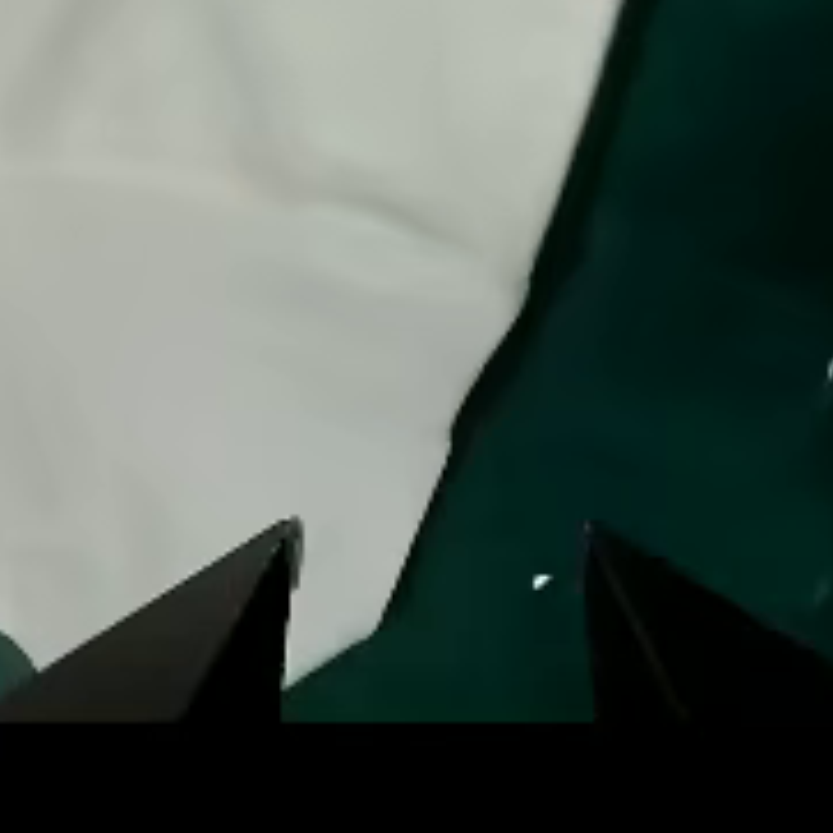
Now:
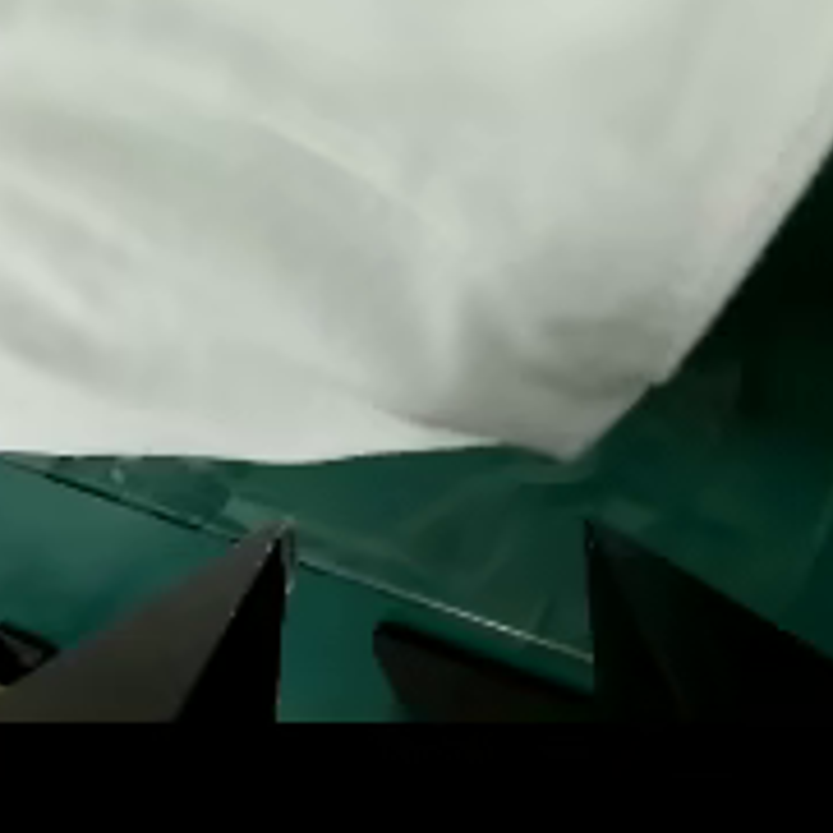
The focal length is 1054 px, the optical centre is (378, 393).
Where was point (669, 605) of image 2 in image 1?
on the gripper
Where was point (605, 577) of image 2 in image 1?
on the gripper
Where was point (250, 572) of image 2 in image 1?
on the gripper
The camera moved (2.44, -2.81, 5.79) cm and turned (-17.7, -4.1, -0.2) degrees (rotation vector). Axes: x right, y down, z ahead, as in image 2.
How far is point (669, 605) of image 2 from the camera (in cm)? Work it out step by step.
Match in image 1: it moves with the camera, so can't triangulate
Depth ≈ 13.0 cm
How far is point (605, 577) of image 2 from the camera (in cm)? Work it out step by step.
Match in image 1: it moves with the camera, so can't triangulate
Depth ≈ 14.8 cm
